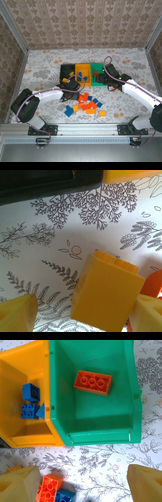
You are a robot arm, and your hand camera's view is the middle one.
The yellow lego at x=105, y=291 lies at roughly 7.6 cm from the camera.
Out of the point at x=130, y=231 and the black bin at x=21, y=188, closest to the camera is the black bin at x=21, y=188.
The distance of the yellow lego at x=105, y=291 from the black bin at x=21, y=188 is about 7.2 cm.
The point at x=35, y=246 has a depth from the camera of 10.2 cm.
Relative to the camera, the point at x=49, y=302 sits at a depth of 10.6 cm.
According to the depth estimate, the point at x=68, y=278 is 10.5 cm from the camera.
